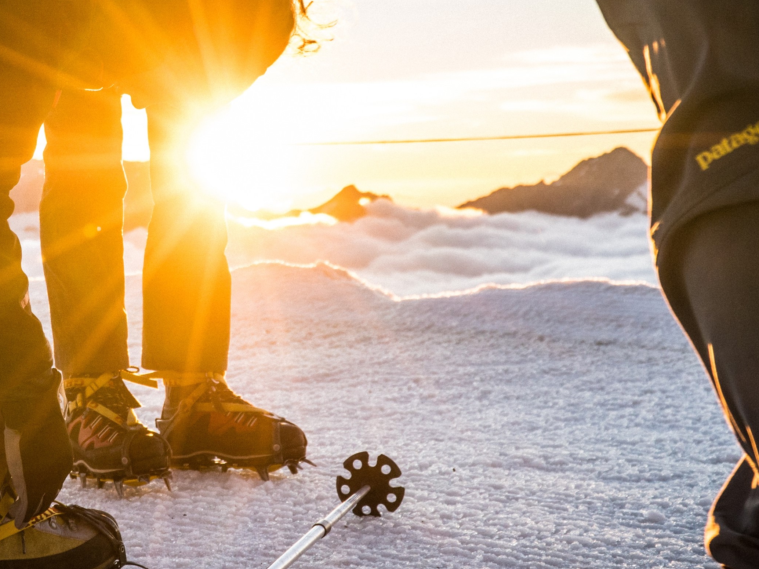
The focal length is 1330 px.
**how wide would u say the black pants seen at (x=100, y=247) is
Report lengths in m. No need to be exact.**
0.4 m

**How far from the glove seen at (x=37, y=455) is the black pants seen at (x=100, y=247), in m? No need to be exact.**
roughly 0.9 m

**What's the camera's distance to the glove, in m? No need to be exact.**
1.7 m or so.

